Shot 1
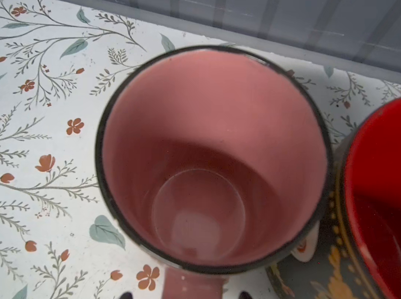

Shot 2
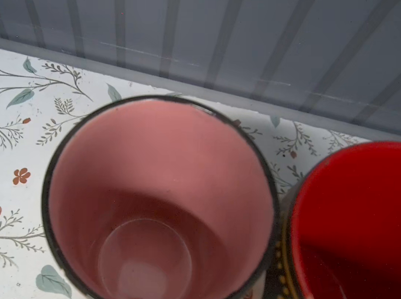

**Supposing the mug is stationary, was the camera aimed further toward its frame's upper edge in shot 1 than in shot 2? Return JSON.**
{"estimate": "no"}

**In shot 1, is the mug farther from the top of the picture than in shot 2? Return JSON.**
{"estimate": "no"}

